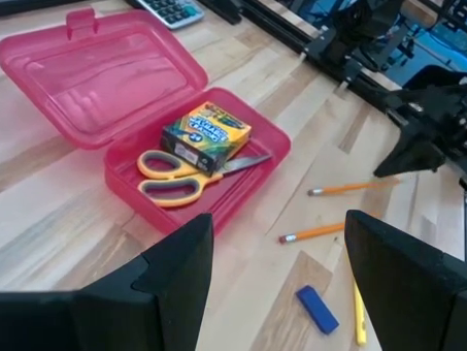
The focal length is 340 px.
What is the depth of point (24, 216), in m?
0.293
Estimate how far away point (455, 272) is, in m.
0.065
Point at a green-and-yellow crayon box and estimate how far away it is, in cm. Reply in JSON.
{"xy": [207, 135], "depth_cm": 39.3}
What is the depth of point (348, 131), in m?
0.609
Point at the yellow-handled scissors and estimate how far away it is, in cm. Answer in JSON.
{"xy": [181, 177], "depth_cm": 38.1}
